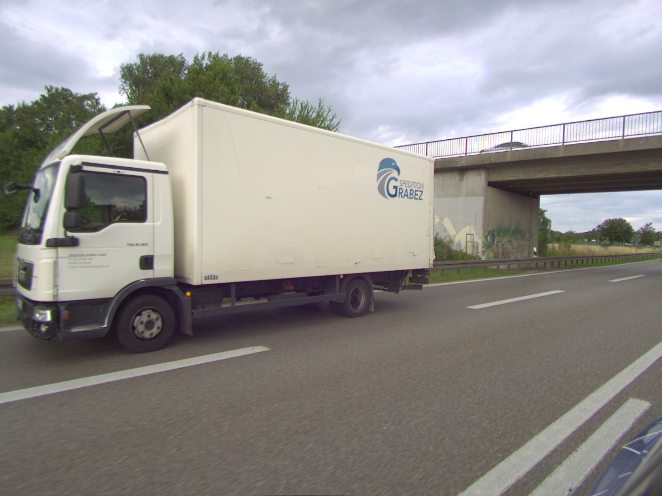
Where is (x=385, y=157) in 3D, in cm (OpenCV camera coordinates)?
(111, -179, 849)

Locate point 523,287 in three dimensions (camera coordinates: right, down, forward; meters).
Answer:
(6.36, 1.26, 14.09)

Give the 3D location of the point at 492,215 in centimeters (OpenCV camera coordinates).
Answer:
(971, -187, 2551)

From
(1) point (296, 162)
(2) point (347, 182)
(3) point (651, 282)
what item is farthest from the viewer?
(3) point (651, 282)

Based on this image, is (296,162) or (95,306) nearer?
(95,306)

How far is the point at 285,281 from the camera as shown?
25.2ft

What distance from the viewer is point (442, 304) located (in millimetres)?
9976

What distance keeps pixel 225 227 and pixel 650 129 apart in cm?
2222

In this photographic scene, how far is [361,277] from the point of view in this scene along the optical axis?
326 inches

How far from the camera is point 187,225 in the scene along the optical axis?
5680 millimetres

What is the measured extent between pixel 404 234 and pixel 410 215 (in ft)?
1.56

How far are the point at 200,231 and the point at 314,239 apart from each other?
6.89ft

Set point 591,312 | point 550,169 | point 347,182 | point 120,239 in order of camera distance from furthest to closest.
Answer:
point 550,169
point 591,312
point 347,182
point 120,239

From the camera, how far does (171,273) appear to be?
5537 mm

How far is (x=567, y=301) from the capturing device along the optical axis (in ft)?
36.5

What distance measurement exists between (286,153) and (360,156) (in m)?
1.85

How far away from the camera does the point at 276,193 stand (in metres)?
6.57

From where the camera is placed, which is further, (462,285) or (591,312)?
(462,285)

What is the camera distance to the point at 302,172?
273 inches

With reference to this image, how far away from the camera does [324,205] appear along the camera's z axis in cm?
732

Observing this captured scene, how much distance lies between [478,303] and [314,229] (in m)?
5.16

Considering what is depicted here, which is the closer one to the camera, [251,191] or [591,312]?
[251,191]

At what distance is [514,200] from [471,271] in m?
9.97
